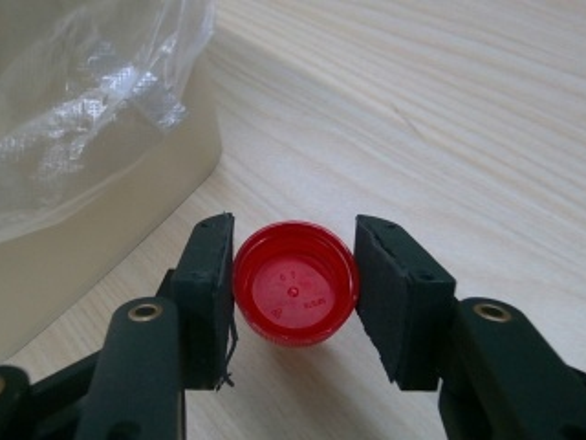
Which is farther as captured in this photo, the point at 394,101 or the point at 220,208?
the point at 394,101

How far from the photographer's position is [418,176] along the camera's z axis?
16.5cm

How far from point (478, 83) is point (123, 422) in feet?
0.658

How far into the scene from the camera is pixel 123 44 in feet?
0.305

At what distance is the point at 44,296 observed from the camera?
125 mm

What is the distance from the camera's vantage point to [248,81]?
200 mm

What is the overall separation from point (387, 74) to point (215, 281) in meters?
0.161

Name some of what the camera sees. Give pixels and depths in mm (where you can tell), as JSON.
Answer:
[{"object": "crinkled clear plastic liner", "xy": [28, 101]}, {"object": "red bottle cap", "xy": [293, 296], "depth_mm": 93}, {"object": "bin", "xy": [57, 266], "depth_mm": 122}]

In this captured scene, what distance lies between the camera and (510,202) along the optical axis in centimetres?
15.7

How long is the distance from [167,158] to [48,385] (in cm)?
9.5

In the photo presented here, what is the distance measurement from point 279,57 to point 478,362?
185mm

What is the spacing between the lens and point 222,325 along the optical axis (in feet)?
0.257

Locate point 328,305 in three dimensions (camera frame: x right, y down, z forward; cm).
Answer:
(0.8, 1.9, 9.2)

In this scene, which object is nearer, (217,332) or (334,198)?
(217,332)

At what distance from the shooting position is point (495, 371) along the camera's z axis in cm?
5.7

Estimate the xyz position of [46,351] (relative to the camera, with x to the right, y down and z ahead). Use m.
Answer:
(-0.086, 0.046, 0.131)

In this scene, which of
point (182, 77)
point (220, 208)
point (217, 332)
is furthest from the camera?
point (220, 208)

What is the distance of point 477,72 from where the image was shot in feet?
0.643
